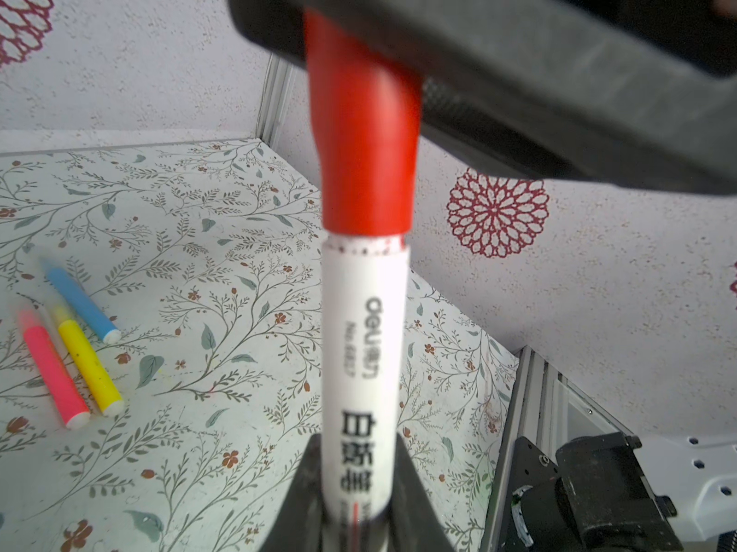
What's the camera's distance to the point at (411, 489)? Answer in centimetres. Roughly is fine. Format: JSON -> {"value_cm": 7}
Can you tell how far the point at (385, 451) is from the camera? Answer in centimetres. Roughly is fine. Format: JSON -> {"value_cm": 6}
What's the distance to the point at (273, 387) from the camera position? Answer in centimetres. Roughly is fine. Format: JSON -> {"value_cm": 34}
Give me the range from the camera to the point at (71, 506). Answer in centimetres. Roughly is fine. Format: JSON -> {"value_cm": 22}
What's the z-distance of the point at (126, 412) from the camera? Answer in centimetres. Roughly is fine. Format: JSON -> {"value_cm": 27}
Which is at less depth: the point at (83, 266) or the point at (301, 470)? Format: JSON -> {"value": "point at (301, 470)"}
